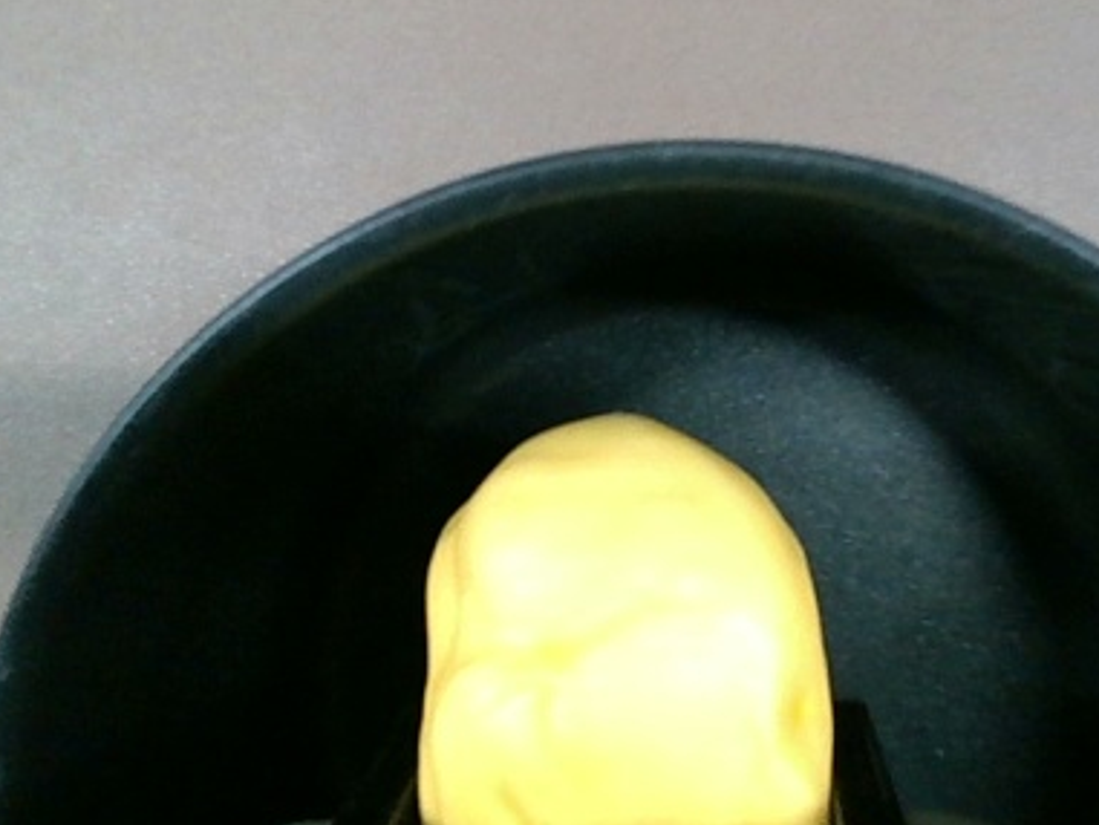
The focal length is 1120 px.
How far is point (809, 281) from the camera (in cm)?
18.9
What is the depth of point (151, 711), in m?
0.15
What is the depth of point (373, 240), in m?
0.12
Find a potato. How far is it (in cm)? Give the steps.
Location: (627, 734)
Edges: (422, 726), (832, 726)
Size in pixels = 832 - 422 = 410 px
Real size: about 4.8 cm
Distance from the camera = focal length * real size / size in pixels = 1120 * 4.8 / 410 = 13.1 cm
